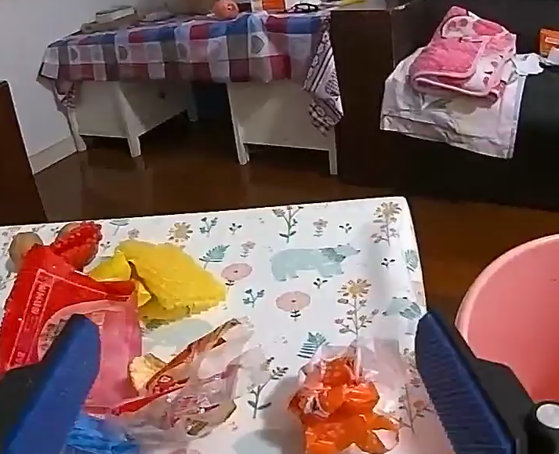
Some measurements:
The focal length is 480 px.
nearer item, pixel (491,65) vs pixel (483,383) = pixel (483,383)
pixel (499,393) distance from lens (centimetres) = 8.1
range to pixel (321,221) (centimetres) = 40.4
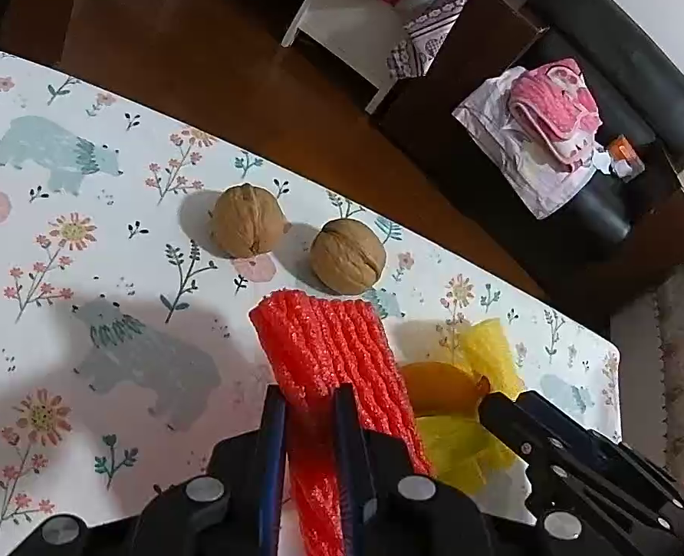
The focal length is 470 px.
nearer item, pixel (195,32) vs pixel (162,242) = pixel (162,242)
pixel (632,356) distance from lens (centimetres) = 108.4
range to pixel (244,245) (centimetres) = 21.0
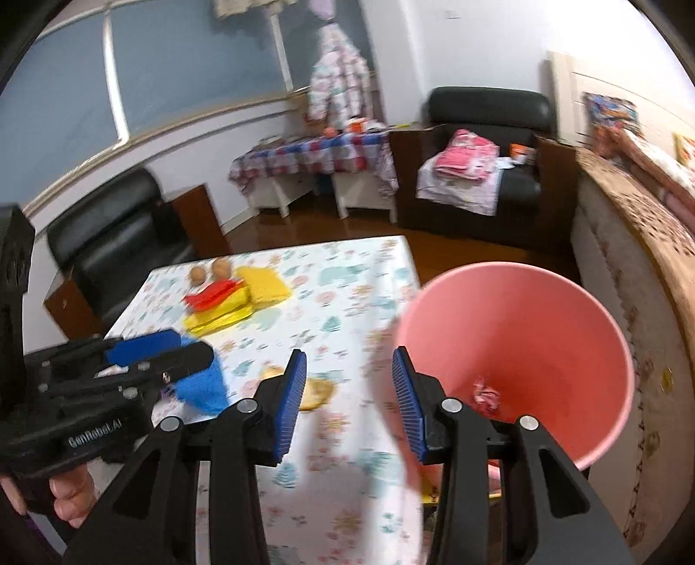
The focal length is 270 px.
nearer item, pixel (183,225) vs pixel (420,209) = pixel (183,225)
pixel (388,117) distance from lens (centimetres) = 162.5
range to pixel (409,156) (centimetres) = 114.5
